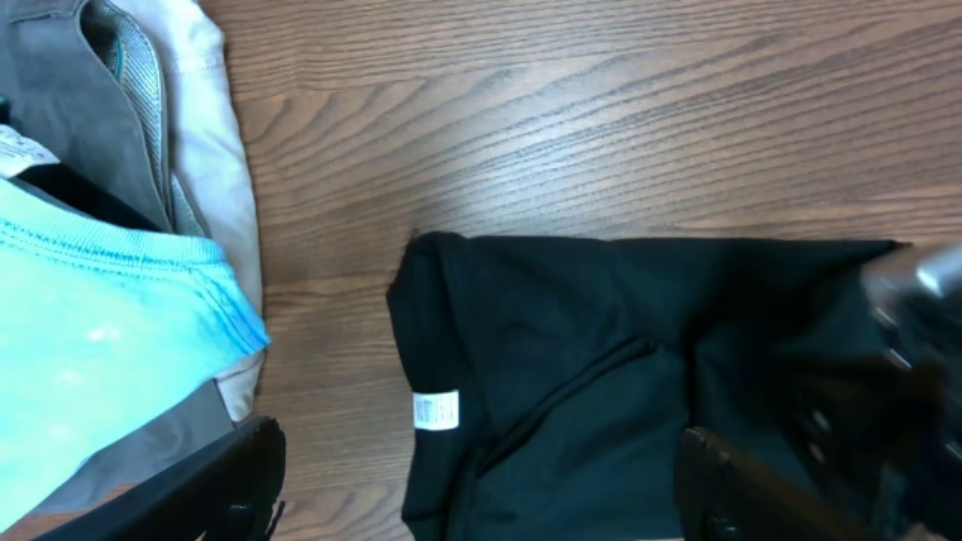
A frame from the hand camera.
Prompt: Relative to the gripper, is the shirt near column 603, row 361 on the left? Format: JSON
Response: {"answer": false}

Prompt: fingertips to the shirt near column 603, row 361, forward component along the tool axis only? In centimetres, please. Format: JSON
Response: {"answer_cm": 20.7}

